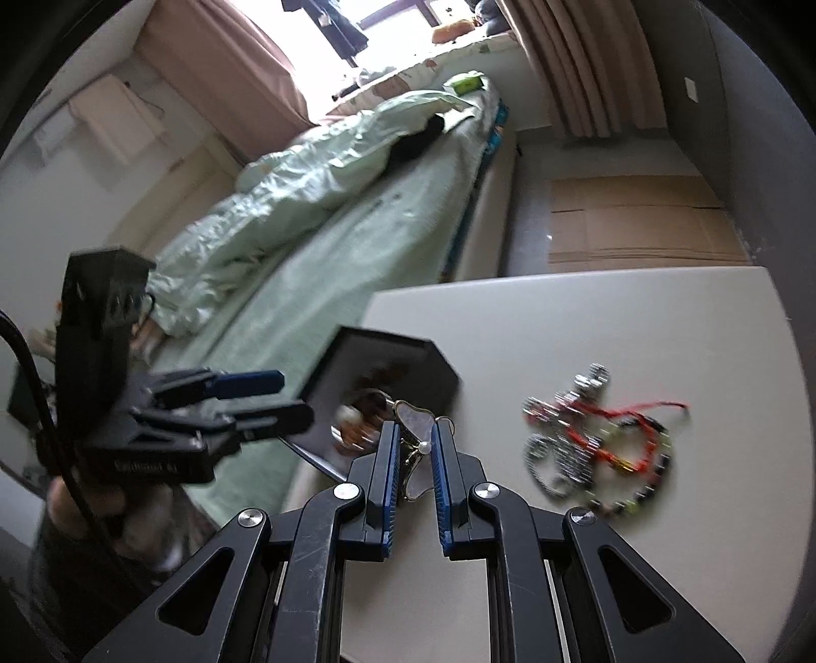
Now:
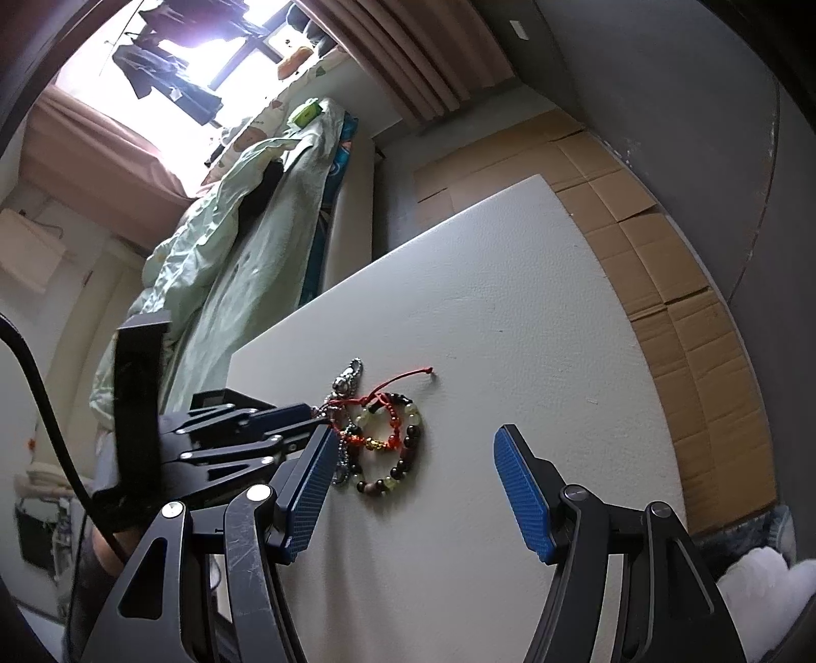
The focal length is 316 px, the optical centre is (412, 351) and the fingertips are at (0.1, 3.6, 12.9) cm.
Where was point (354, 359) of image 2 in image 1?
[599, 366]
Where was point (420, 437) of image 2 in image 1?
[667, 470]
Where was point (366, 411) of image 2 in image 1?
[614, 426]
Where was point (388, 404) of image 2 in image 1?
[646, 427]
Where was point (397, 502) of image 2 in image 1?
[628, 528]
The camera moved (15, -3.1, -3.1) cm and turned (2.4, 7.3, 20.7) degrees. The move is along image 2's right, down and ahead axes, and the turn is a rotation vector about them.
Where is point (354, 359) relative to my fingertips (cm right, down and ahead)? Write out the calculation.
Same point in image 1: (599, 366)
Lens distortion: too large to triangulate
Depth ≈ 24.7 cm
Right of the camera = (x - centre x) × depth / focal length = (354 - 412) × 24.7 / 316 = -4.5 cm
Down from the camera = (y - centre y) × depth / focal length = (359 - 351) × 24.7 / 316 = 0.6 cm
From the fingertips = (right, down, depth) - fingertips = (-4.5, 0.6, 24.7) - (0.1, 3.6, 12.9) = (-4.6, -3.0, 11.8) cm
Would closing now pinch that exact spot? no
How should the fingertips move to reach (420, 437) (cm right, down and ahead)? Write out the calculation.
Same point in image 1: (667, 470)
Lens distortion: too large to triangulate
Depth ≈ 18.5 cm
Right of the camera ≈ 0.5 cm
Down from the camera ≈ 5.2 cm
From the fingertips = (right, down, depth) - fingertips = (0.5, 5.2, 18.5) - (0.1, 3.6, 12.9) = (0.4, 1.6, 5.6) cm
Would closing now pinch that exact spot? no
